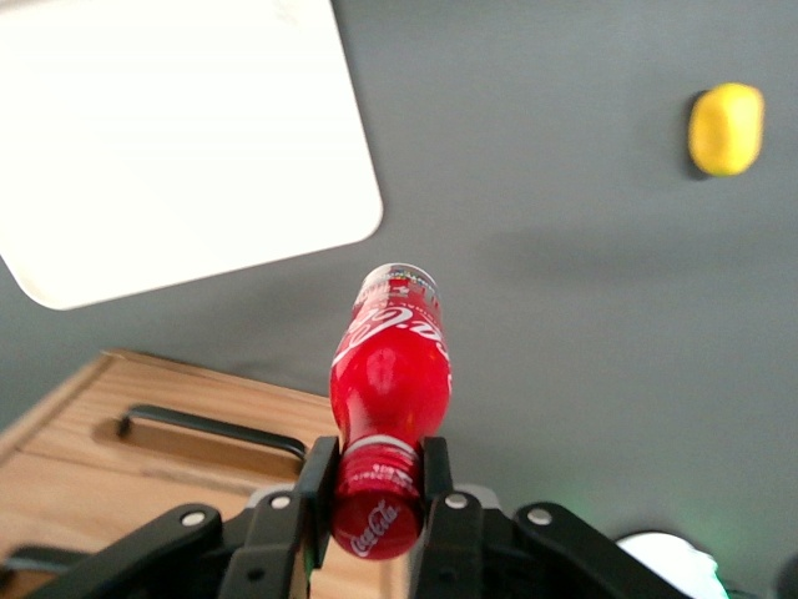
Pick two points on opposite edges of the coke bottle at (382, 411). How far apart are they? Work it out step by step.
Actual span ≈ 4.5 cm
Edge pixels: (332, 411), (445, 411)
Span in the image = 445 - 332 = 113 px
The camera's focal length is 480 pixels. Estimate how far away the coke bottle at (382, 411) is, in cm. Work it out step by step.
Distance from the camera = focal length × actual span / span in the image = 480 × 4.5 / 113 = 19.1 cm
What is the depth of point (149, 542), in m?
0.095
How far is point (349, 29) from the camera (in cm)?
41.3
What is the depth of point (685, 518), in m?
0.667
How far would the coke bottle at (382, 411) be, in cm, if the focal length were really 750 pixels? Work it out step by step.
Distance from the camera = focal length × actual span / span in the image = 750 × 4.5 / 113 = 29.9 cm
